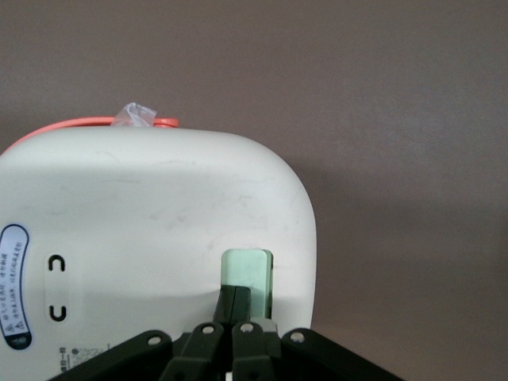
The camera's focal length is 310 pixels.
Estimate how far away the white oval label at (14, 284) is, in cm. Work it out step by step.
Actual size ≈ 6.2 cm
Opposite edges: (13, 224), (16, 349)
Size in the image = √((16 − 13)² + (349 − 224)²) = 125 px
Depth = focal length × actual size ÷ size in the image = 310 × 6.2 ÷ 125 = 15.4 cm
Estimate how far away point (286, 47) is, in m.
0.313
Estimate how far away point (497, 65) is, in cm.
31.8
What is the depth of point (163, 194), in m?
0.145
